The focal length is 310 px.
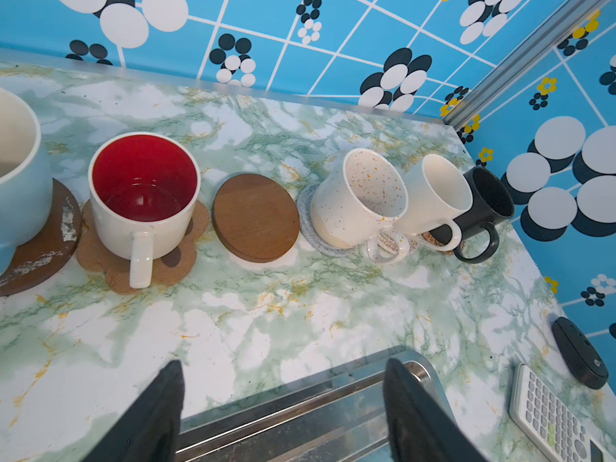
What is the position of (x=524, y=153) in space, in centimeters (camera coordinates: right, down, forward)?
(46.2, -15.9, 69.7)

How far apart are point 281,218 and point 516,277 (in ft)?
1.512

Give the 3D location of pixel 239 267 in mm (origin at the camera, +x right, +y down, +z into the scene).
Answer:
(-78, 38, 343)

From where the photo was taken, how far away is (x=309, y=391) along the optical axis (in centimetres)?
31.7

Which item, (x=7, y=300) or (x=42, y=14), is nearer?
(x=7, y=300)

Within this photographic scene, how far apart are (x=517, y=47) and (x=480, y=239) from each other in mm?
394

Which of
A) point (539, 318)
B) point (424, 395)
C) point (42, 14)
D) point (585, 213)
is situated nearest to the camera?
point (424, 395)

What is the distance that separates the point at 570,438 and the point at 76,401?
0.573 metres

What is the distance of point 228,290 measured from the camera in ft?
1.071

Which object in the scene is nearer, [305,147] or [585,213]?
[305,147]

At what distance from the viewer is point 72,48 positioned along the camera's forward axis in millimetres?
356

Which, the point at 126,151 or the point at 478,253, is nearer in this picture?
the point at 126,151

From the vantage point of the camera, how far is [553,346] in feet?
1.813

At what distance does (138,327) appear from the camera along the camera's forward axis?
0.897ft

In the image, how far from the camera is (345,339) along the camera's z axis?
1.214 feet

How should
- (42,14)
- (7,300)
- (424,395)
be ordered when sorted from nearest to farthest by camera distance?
(424,395), (7,300), (42,14)

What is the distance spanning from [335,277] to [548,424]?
12.77 inches

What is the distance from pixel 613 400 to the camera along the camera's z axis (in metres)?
0.562

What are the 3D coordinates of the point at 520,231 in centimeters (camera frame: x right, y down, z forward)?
(45.7, -0.3, 71.8)

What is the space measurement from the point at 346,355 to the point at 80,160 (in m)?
0.358

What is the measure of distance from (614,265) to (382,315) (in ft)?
1.603

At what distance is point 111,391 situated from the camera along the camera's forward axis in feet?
0.809

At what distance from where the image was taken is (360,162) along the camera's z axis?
38.2 cm
